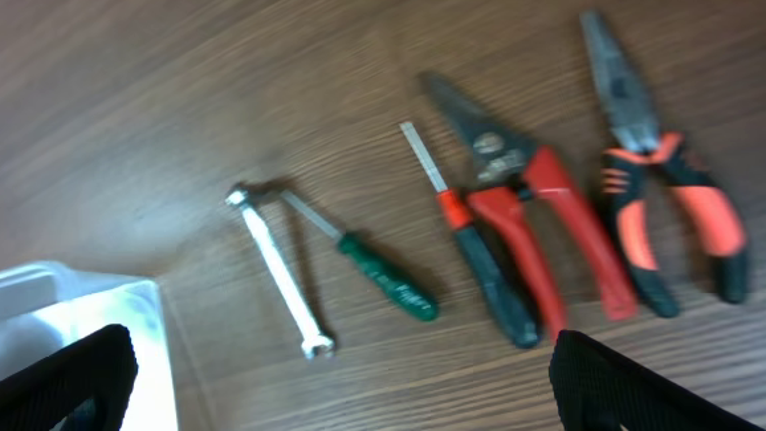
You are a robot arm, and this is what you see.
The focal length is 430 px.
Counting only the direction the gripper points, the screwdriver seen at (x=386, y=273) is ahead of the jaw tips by 144 mm.
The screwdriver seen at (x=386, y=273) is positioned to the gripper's right.
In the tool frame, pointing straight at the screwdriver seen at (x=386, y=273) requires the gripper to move down.
